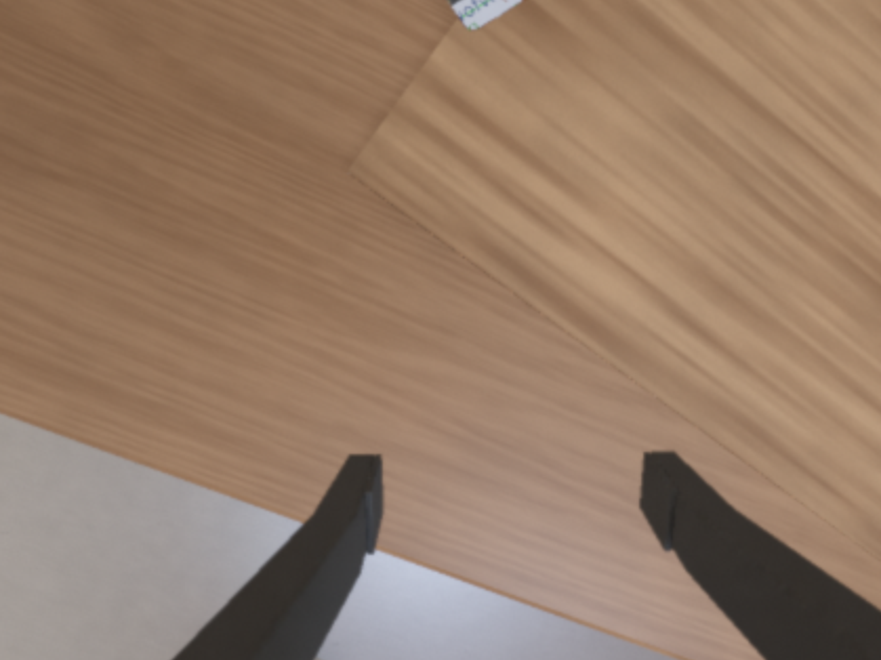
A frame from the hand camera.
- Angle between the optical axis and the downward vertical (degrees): 8°
